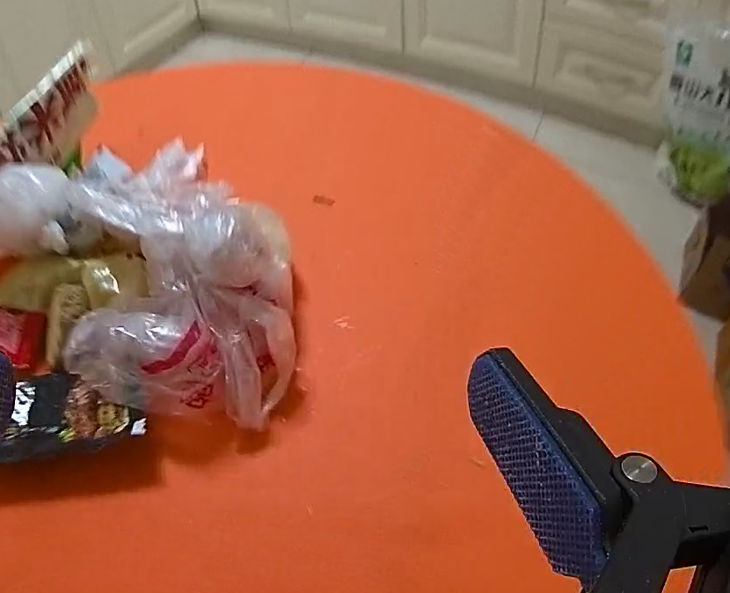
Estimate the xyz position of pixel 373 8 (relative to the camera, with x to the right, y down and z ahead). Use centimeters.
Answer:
(5.4, -81.8, 141.2)

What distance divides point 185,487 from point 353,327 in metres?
0.100

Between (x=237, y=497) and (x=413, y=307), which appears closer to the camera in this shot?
(x=237, y=497)

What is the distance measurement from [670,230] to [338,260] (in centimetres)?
122.1

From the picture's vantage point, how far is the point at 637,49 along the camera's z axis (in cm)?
115.4

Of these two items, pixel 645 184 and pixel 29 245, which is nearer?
pixel 29 245

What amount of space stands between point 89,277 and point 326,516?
15.1cm

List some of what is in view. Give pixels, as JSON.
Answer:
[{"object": "crumpled clear plastic bags", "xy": [192, 283]}]

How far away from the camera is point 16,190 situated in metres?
0.207

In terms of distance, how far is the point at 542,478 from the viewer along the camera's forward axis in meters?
0.092

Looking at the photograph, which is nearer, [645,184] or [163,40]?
[645,184]

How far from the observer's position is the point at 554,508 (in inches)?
3.43

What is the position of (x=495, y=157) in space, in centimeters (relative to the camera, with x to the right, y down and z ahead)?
(8.0, -7.9, 30.9)

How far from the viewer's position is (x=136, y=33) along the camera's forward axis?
1.487m

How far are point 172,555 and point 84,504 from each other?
0.043 metres

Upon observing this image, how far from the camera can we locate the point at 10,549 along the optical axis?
6.70 inches

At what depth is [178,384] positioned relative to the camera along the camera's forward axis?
19.0 centimetres

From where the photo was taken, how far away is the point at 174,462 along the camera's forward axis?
0.202 metres
